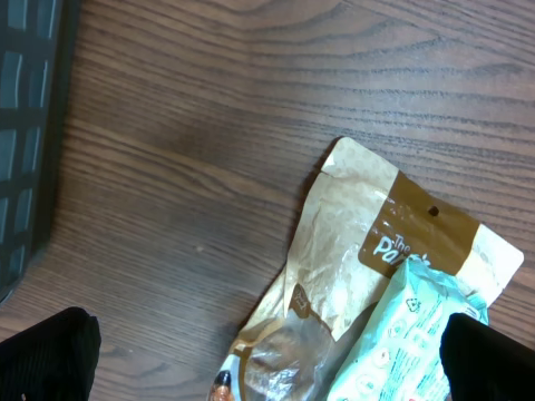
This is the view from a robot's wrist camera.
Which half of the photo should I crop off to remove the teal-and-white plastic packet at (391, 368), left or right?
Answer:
Right
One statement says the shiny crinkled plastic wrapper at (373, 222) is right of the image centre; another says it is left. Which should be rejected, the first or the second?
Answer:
The second
